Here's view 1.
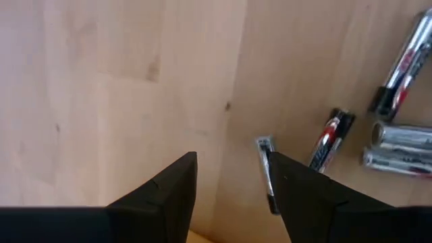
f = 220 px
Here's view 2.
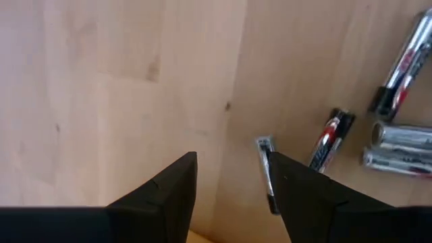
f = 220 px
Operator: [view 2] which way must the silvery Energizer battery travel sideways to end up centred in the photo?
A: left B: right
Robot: A
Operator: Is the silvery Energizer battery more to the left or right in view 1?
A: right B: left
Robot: A
